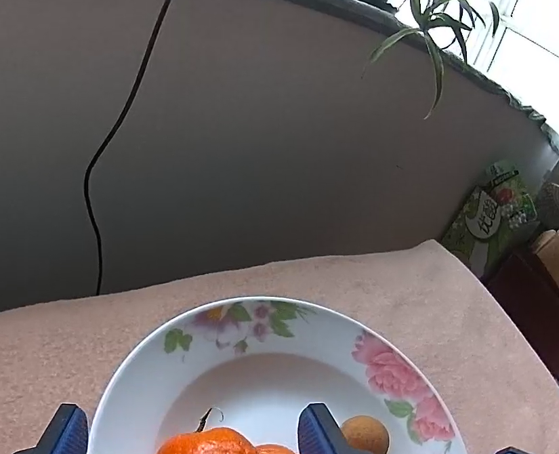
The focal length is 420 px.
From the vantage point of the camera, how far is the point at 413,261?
376 mm

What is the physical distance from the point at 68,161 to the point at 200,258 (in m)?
0.196

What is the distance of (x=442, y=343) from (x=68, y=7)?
1.166 ft

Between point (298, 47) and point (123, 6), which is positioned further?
point (298, 47)

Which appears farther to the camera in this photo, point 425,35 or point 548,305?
point 548,305

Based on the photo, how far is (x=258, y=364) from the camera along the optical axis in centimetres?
19.4

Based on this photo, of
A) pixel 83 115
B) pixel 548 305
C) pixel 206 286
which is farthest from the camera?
pixel 548 305

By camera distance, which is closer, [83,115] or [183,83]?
[83,115]

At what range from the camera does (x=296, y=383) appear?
0.652 feet

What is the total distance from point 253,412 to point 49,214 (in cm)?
23.4

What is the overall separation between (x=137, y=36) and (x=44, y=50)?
67 millimetres

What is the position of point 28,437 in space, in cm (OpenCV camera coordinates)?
(-10.3, 8.6, 13.3)

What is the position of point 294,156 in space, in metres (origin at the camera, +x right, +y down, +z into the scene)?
(0.017, -0.075, 0.437)

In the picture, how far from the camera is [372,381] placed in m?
0.206

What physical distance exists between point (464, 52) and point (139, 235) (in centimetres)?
32.9

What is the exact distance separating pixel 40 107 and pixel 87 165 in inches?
2.55

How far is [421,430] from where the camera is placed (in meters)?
0.189

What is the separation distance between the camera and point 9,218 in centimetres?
27.9

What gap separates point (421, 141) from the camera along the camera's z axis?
55.9 centimetres

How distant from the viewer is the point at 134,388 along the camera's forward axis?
146mm

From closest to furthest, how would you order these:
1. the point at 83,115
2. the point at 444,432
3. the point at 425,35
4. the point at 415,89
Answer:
the point at 444,432 < the point at 83,115 < the point at 425,35 < the point at 415,89

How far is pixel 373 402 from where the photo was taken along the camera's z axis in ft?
0.659

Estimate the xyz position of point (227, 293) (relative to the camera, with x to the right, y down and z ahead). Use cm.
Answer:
(-3.2, 4.1, 25.0)
